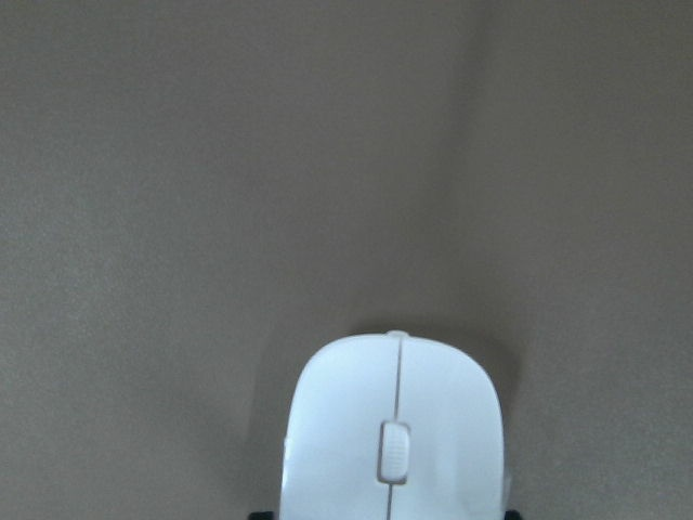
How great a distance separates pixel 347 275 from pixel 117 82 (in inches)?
3.51

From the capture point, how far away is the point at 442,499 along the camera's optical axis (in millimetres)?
135

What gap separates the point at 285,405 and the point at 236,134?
86mm

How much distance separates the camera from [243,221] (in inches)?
6.06

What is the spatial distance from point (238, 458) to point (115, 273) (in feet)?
0.240

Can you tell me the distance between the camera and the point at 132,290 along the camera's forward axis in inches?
6.40

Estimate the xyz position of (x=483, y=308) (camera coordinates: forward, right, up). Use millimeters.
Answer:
(152, 41, -14)

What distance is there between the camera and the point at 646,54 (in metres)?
0.133

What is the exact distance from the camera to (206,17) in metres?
0.142

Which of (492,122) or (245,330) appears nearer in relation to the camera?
(492,122)

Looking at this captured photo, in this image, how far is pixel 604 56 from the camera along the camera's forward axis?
134 mm

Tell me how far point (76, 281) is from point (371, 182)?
0.332ft

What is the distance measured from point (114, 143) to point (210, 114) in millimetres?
32

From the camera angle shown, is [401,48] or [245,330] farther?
[245,330]

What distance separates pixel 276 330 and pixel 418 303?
0.149ft

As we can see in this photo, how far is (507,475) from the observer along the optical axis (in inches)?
6.33

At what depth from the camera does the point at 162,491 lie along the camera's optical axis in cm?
17.3

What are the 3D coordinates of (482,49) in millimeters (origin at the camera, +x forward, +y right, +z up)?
(137, 37, 58)

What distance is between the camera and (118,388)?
16.9 cm

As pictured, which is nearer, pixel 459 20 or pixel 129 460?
pixel 459 20

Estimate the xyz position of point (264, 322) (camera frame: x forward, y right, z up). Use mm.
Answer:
(160, -26, -19)
